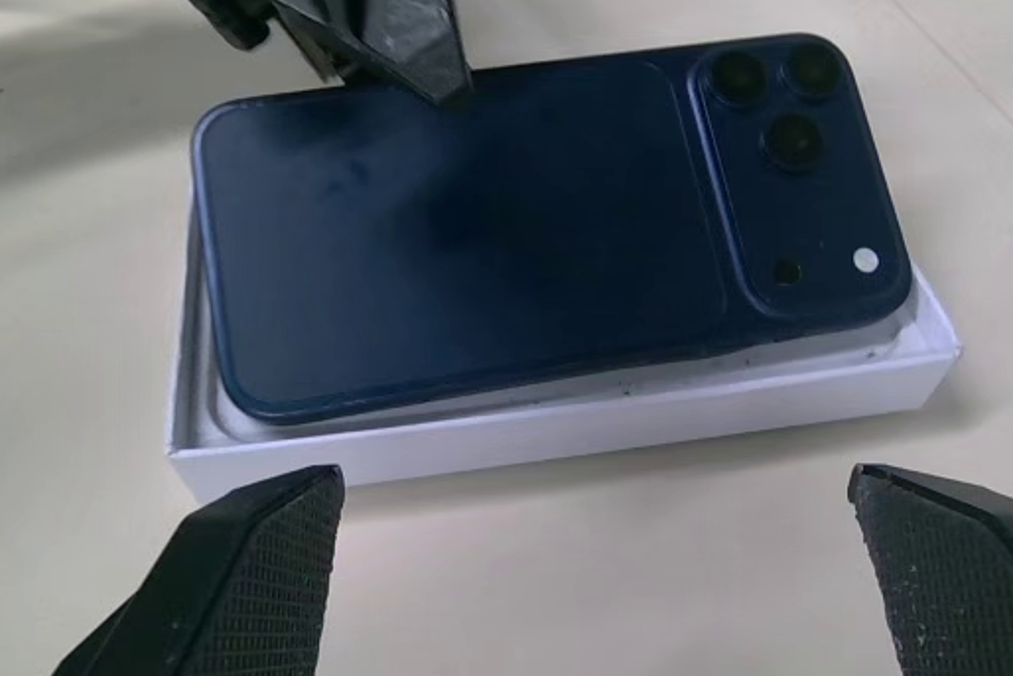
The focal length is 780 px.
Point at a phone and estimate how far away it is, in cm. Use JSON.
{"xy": [673, 203], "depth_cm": 17.9}
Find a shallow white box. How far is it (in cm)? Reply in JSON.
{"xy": [879, 369], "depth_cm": 17.8}
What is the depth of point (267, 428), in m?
0.17
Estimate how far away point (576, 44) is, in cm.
27.1
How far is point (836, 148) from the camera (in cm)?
18.7
